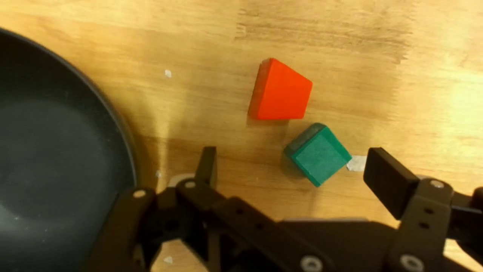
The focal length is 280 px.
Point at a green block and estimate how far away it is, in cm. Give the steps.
Pixel: (319, 155)
Opposite edges: (300, 134), (334, 174)
Apparent size = √((334 − 300)² + (174 − 134)²) = 52 px
Actual size ≈ 3.8 cm
Depth = focal length × actual size / apparent size = 280 × 3.8 / 52 = 20.5 cm
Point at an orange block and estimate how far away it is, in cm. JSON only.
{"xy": [285, 94], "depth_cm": 17.5}
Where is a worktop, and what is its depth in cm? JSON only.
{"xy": [200, 75], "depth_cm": 20.8}
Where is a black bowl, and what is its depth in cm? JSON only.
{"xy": [56, 151], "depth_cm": 20.9}
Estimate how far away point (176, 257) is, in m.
0.229
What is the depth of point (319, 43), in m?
0.211
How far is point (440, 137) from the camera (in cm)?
23.0
